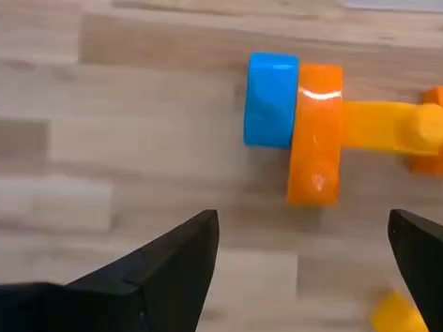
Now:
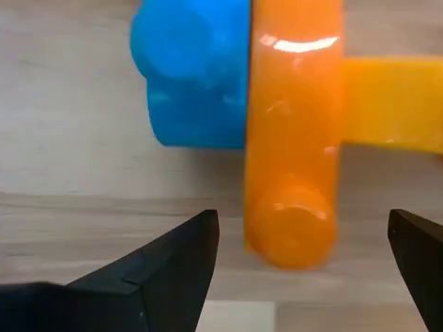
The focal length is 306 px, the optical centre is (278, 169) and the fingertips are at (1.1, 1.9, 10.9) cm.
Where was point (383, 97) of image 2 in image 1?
[365, 119]
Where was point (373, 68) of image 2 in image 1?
[360, 105]
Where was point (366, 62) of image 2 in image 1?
[357, 102]
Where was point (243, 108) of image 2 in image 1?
[291, 125]
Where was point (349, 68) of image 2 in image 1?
[347, 107]
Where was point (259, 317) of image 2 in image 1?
[285, 267]
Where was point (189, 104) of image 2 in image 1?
[268, 120]
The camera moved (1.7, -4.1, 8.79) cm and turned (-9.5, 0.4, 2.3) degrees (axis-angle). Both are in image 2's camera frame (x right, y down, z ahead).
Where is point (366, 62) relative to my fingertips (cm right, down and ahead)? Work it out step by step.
In image 1: (357, 102)
Lens distortion: small, but the parallax is too slight for a reliable depth
Depth by eye ≈ 9.5 cm
Right of the camera = (x - centre x) × depth / focal length = (366 - 278) × 9.5 / 306 = 2.7 cm
Down from the camera = (y - centre y) × depth / focal length = (62 - 169) × 9.5 / 306 = -3.3 cm
Offset = (right, down, depth) - fingertips = (2.7, -3.3, 9.5) - (1.1, 1.9, 10.9) = (1.6, -5.2, -1.4) cm
Between the fingers? no
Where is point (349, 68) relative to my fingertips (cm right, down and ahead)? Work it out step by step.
In image 1: (347, 107)
Lens distortion: small
With the camera's turn undone = (347, 107) rotated by (9.5, -0.4, -2.3) degrees = (344, 49)
Shift in y = 49 - 68 = -19 px
Pixels from centre = 49 - 169 = -120 px
Depth = (focal length × move down - pixels from centre × move ahead) / shift = (306 × (-4.1) - (-120) × 8.79) / (-19) = (-1254.6 - (-1054.8)) / (-19) = -199.8 / (-19) = 10.5 cm
Right of the camera = (x - centre x) × depth / focal length = (349 - 278) × 10.5 / 306 = 2.4 cm
Down from the camera = (y - centre y) × depth / focal length = (68 - 169) × 10.5 / 306 = -3.5 cm
Offset = (right, down, depth) - fingertips = (2.4, -3.5, 10.5) - (1.1, 1.9, 10.9) = (1.3, -5.4, -0.4) cm
Between the fingers? no
